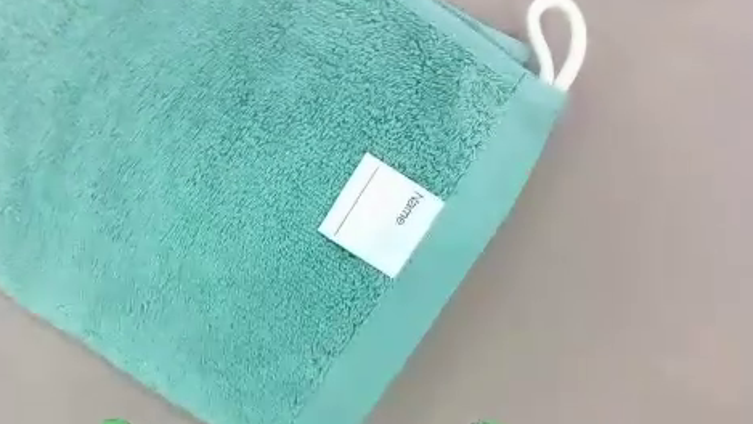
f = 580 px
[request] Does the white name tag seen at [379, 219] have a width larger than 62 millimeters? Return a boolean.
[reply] False
